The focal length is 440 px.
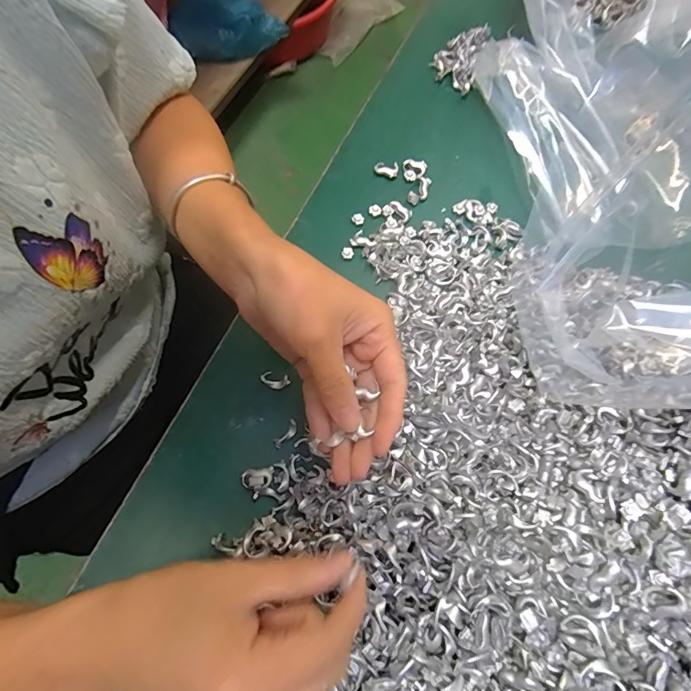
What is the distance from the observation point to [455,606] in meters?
0.222

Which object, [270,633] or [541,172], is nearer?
[270,633]

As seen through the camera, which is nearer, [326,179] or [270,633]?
[270,633]

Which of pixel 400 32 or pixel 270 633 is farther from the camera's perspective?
pixel 400 32

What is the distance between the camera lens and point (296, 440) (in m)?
0.286

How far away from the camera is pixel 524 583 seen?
219mm

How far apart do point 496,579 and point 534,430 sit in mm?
94

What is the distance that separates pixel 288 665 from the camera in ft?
0.541

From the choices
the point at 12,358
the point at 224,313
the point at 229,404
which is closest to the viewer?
the point at 12,358

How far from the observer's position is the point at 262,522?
0.871ft

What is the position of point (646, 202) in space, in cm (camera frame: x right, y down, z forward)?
(24.7, -11.8, 35.8)

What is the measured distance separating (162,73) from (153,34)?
0.024 m

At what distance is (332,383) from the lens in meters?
0.228

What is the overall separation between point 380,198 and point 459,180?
74mm

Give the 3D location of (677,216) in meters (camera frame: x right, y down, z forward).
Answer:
(0.269, -0.105, 0.352)

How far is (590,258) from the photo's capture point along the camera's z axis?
0.324 meters

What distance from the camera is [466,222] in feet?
1.150

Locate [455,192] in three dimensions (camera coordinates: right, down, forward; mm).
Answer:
(92, -128, 364)

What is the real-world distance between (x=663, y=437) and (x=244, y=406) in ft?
0.836

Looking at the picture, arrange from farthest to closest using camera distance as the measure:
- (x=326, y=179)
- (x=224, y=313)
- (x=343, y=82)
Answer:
(x=343, y=82) → (x=224, y=313) → (x=326, y=179)

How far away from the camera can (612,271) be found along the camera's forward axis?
320mm

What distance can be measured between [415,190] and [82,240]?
0.816 ft

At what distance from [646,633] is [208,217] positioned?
311mm
